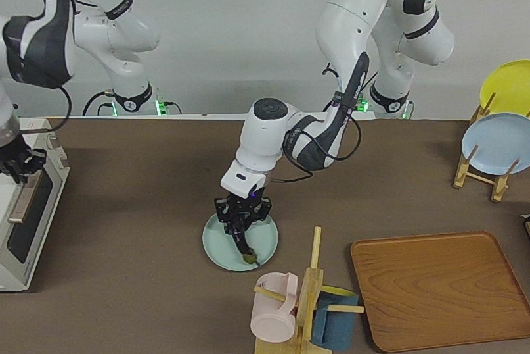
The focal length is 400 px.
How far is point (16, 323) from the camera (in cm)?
87.2
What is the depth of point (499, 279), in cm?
94.9
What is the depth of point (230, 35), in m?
1.688
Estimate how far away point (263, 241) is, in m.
0.999
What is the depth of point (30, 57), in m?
0.599
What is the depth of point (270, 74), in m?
1.856
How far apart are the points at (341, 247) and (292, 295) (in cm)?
35.0
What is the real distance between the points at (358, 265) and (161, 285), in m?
0.461
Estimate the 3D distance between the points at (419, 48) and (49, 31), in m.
0.910
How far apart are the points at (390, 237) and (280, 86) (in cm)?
113.9
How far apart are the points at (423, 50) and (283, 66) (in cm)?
83.3
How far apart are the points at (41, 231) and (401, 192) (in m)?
0.914
